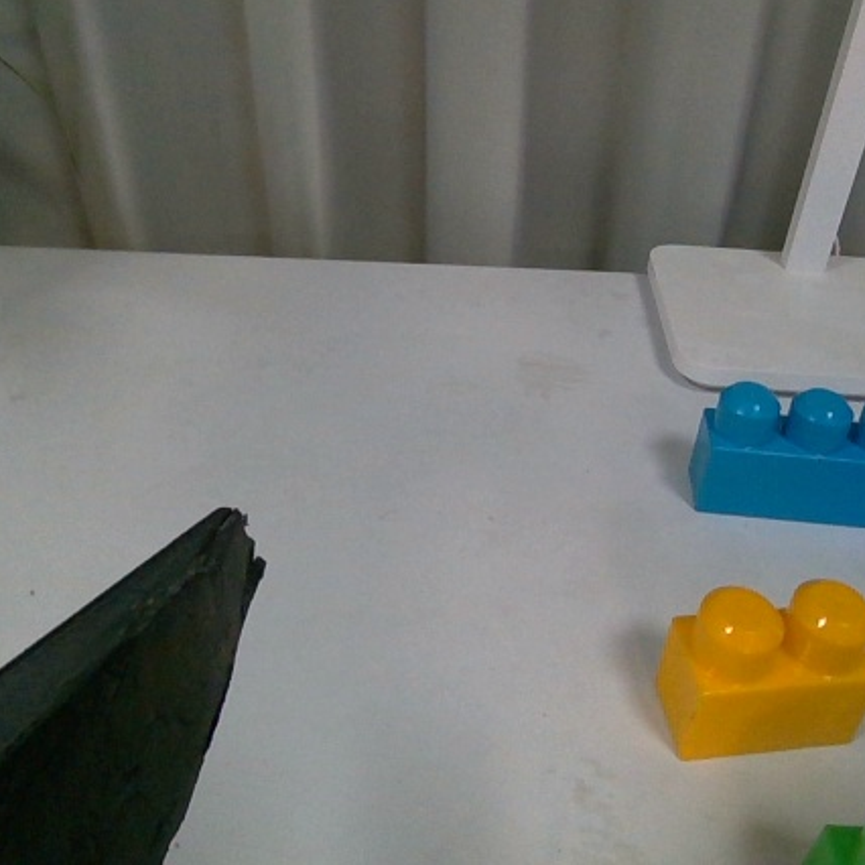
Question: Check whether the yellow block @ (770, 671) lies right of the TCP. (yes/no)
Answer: Yes.

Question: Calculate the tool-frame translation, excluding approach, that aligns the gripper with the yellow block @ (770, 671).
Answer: The gripper should go 0.075 metres right and 0.137 metres down.

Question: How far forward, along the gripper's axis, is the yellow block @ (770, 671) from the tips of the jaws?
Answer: Around 0.097 metres forward.

